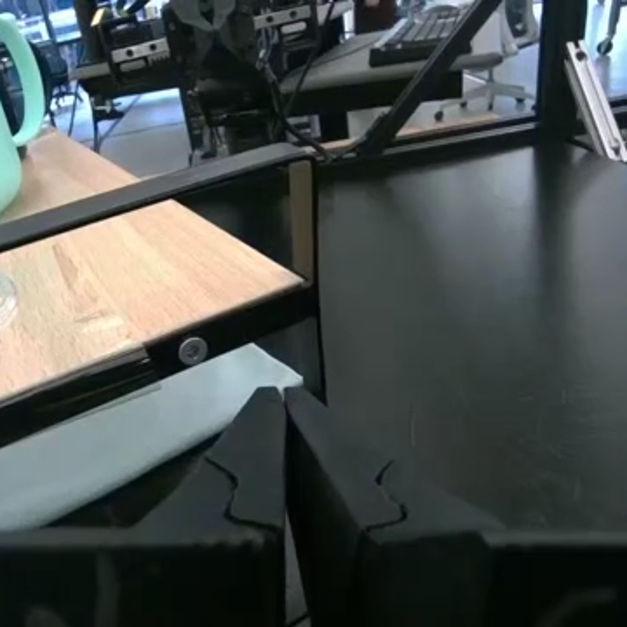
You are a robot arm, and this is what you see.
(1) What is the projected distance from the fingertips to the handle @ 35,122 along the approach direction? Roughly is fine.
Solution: Roughly 212 millimeters.
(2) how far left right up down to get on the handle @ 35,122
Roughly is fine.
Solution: 112 millimeters left; 52 millimeters up.
